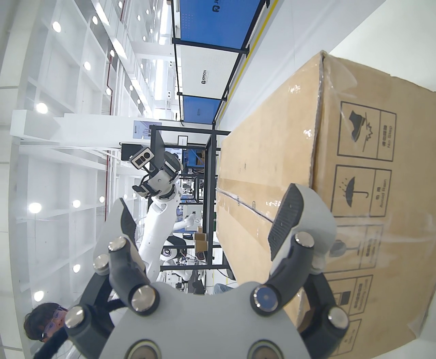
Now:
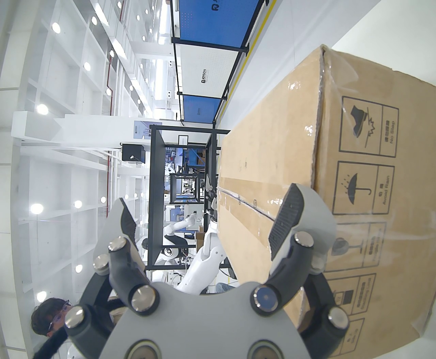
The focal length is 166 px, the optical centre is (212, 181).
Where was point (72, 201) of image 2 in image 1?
[70, 200]
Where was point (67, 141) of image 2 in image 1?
[66, 140]
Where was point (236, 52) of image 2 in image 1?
[236, 54]
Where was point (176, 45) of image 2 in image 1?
[177, 45]
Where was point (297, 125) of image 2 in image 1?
[297, 129]
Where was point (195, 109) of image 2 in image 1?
[194, 109]
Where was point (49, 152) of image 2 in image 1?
[48, 151]
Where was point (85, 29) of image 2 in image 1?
[86, 28]
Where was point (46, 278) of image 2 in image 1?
[44, 278]
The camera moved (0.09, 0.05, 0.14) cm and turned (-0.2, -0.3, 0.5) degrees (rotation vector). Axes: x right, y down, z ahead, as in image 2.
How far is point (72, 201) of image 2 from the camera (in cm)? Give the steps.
Same point in image 1: (70, 200)
Lens distortion: small
Without the rotation = (70, 200) rotated by (0.2, 0.3, -0.5) degrees = (72, 201)
Disparity in x = 72 - 72 = 0 px, too small to triangulate
Estimated depth ≈ 359.3 cm
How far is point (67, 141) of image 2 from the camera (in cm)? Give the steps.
Same point in image 1: (66, 140)
Lens distortion: too large to triangulate
Estimated depth ≈ 301.5 cm
